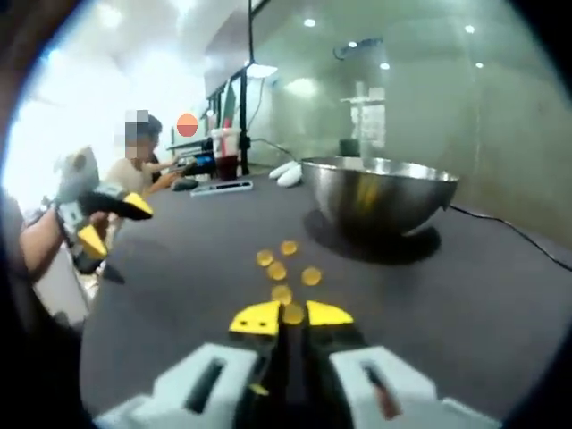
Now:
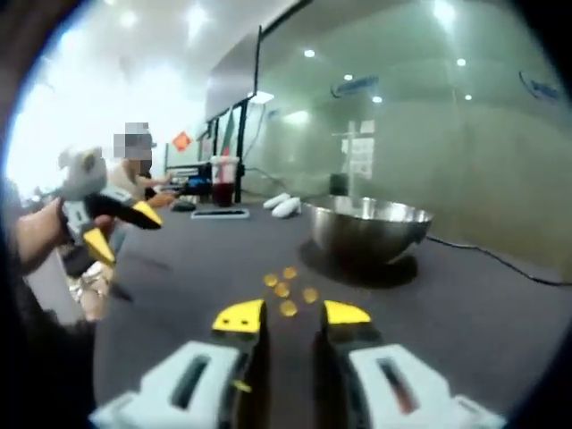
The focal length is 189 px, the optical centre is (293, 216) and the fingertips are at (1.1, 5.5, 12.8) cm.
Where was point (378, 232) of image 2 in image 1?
[394, 193]
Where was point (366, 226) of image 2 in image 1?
[380, 185]
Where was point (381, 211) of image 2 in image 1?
[397, 171]
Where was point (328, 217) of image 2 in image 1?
[334, 176]
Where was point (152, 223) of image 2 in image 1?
[144, 214]
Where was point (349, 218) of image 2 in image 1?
[358, 174]
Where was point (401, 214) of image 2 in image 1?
[421, 172]
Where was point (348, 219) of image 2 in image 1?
[357, 176]
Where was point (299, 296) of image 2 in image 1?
[297, 278]
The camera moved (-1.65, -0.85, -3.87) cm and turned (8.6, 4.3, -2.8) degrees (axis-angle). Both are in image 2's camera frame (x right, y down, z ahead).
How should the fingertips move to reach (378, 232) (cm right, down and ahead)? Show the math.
Match in image 1: (394, 193)
Lens distortion: too large to triangulate
Depth ≈ 17.7 cm
Right of the camera ≈ 8.7 cm
Down from the camera ≈ 1.7 cm
From the fingertips = (right, down, depth) − fingertips = (8.7, 1.7, 17.7) − (1.1, 5.5, 12.8) = (7.6, -3.8, 4.9) cm
Is that point where the fingertips would close? no
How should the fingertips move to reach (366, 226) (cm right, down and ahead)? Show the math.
Match in image 1: (380, 185)
Lens distortion: small
With the camera's turn undone = (380, 185) rotated by (-8.6, -4.3, 2.8) degrees = (363, 218)
Shift in y = 218 − 226 = -8 px, too small to triangulate
Depth ≈ 17.8 cm
Right of the camera ≈ 7.4 cm
Down from the camera ≈ 1.0 cm
From the fingertips = (right, down, depth) − fingertips = (7.4, 1.0, 17.8) − (1.1, 5.5, 12.8) = (6.3, -4.5, 5.0) cm
Is that point where the fingertips would close? no
